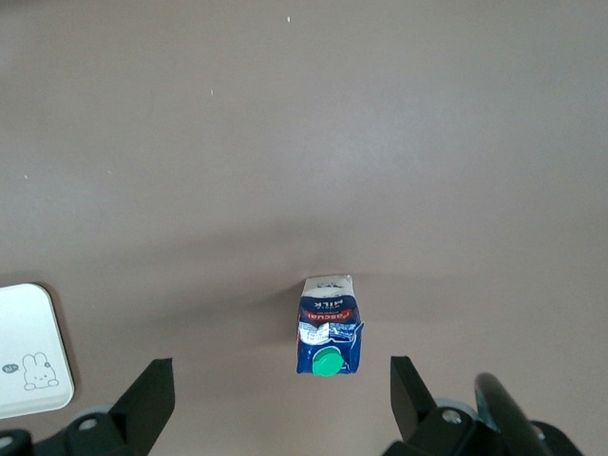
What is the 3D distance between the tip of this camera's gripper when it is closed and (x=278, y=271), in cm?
42.8

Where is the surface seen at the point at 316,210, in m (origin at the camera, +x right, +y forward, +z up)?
(0.016, 0.577, 0.030)

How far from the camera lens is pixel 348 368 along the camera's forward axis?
41.5 cm

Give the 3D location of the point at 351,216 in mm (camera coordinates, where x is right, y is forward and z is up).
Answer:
(71, 577, 21)

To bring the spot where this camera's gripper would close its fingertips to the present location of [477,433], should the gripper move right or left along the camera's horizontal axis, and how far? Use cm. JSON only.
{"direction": "right", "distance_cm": 5.6}

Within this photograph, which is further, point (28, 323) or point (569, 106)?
point (28, 323)

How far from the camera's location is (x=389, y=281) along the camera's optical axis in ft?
1.934

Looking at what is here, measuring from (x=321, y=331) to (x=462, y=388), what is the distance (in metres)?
0.360

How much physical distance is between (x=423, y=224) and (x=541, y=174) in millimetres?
196

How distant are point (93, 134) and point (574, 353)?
0.850 meters

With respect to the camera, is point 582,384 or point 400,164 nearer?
point 400,164

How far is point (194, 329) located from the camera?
1.985 feet

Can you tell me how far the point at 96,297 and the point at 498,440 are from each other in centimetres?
64.1

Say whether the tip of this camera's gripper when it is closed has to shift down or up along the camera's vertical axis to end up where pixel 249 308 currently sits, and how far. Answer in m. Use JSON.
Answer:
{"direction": "down", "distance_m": 0.069}

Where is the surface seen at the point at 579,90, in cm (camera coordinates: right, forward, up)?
(40.9, 54.6, 20.8)

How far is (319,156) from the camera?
56.6 cm

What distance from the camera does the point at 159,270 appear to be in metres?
0.594

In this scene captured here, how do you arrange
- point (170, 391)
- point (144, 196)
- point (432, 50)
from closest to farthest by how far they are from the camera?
1. point (170, 391)
2. point (432, 50)
3. point (144, 196)

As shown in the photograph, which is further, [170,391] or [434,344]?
[434,344]

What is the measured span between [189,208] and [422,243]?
0.372 meters

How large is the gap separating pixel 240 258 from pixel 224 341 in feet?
0.468

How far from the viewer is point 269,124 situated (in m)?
0.562

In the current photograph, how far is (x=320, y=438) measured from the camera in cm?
62.6

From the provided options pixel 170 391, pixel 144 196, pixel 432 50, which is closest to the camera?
pixel 170 391

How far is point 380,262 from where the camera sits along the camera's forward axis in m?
0.586

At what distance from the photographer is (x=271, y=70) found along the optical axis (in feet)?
1.809

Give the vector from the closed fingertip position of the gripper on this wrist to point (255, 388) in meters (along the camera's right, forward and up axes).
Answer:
(-0.076, 0.453, -0.207)
